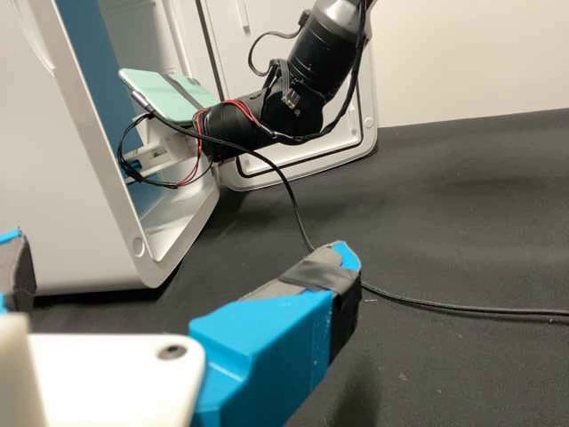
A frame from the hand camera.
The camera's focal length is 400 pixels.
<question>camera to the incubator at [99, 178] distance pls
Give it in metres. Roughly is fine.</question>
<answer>0.32</answer>
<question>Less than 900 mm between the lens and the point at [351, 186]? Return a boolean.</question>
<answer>true</answer>
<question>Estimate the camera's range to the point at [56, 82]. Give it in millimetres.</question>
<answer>289</answer>
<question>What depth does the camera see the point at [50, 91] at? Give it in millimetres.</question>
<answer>292</answer>
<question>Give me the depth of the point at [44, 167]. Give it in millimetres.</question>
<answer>321</answer>
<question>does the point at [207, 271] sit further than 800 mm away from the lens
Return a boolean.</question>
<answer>false</answer>
